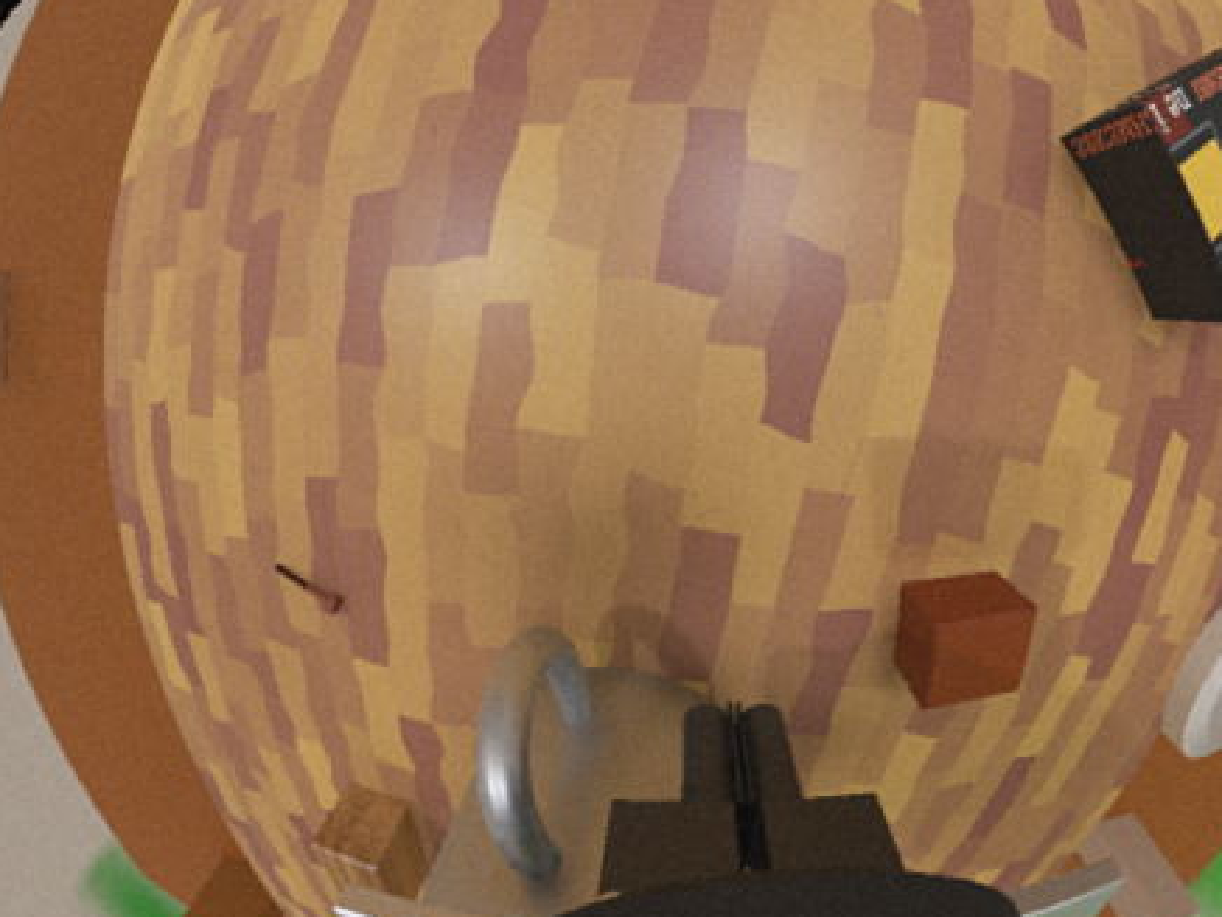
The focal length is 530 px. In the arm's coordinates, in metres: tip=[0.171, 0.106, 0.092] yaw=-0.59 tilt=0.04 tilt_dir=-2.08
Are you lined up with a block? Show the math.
Block: at (962, 637)
Spot straight below the gripper: (719, 632)
Gap right in the image ~ 0.062 m
Gap up in the image ~ 0.011 m
Image right, in the arm's axes = (cos(yaw), sin(yaw)) = (cos(-0.59), sin(-0.59)) = (0.831, -0.556)
Image up, in the arm's axes = (-sin(yaw), cos(yaw)) = (0.556, 0.831)
Move = gap right * image right + gap up * image up = 0.062 * (0.831, -0.556) + 0.011 * (0.556, 0.831) = (0.058, -0.025) m
Goal = tip + move = (0.171, 0.106) + (0.058, -0.025) = (0.229, 0.081) m
Distance to move = sqrt(0.058**2 + (-0.025)**2) = 0.063 m
Lined up (within 0.02 m)? 0.063 >= 0.02, so no
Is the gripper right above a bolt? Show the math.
Bolt: at (332, 598)
Spot straight below the gripper: (719, 632)
Gap right in the image ~ -0.125 m
Gap up in the image ~ 0.008 m
Image right, in the arm's axes = (cos(yaw), sin(yaw)) = (cos(-0.59), sin(-0.59)) = (0.831, -0.556)
Image up, in the arm's axes = (-sin(yaw), cos(yaw)) = (0.556, 0.831)
Move = gap right * image right + gap up * image up = -0.125 * (0.831, -0.556) + 0.008 * (0.556, 0.831) = (-0.099, 0.076) m
Goal = tip + move = (0.171, 0.106) + (-0.099, 0.076) = (0.072, 0.182) m
Distance to move = sqrt((-0.099)**2 + 0.076**2) = 0.125 m
Lined up (within 0.02 m)? 0.125 >= 0.02, so no
